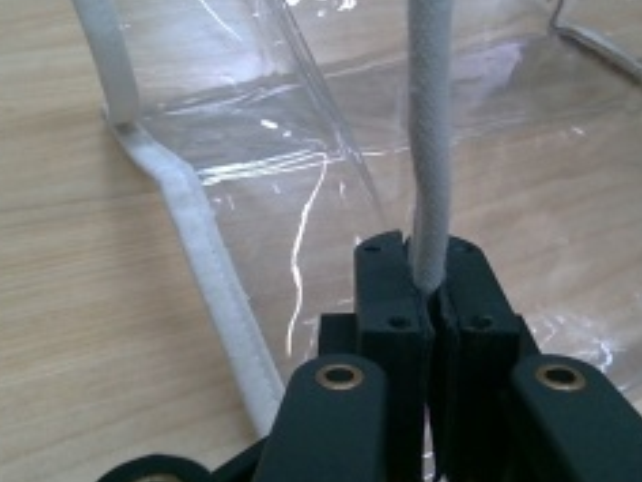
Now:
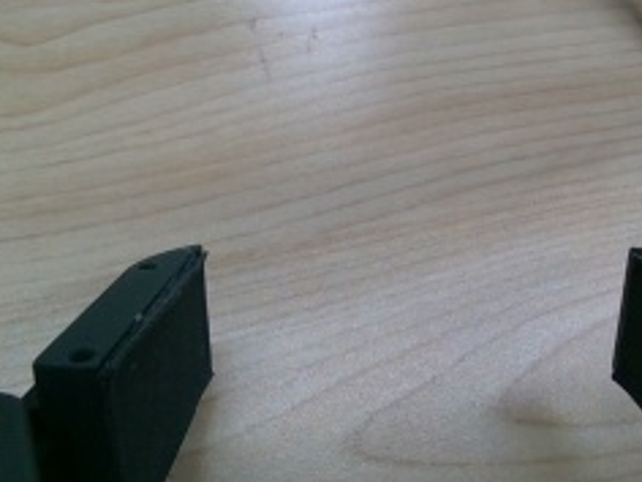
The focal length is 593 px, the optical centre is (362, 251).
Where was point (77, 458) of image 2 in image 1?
on the gripper
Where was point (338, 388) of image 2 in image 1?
out of view
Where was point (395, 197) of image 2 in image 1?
out of view
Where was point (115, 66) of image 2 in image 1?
out of view
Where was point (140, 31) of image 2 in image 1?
out of view
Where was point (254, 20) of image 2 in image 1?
out of view
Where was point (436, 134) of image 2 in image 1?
out of view
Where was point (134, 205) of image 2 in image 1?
out of view
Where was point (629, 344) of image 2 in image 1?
on the gripper
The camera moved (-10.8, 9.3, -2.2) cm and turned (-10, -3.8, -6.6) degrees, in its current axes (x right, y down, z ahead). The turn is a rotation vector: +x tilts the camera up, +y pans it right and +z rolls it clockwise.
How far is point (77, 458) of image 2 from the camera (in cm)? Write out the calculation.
Match in image 1: it moves with the camera, so can't triangulate
Estimated depth ≈ 6.2 cm
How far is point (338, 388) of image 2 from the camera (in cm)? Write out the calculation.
Match in image 1: out of view, so can't triangulate
Estimated depth ≈ 11.1 cm
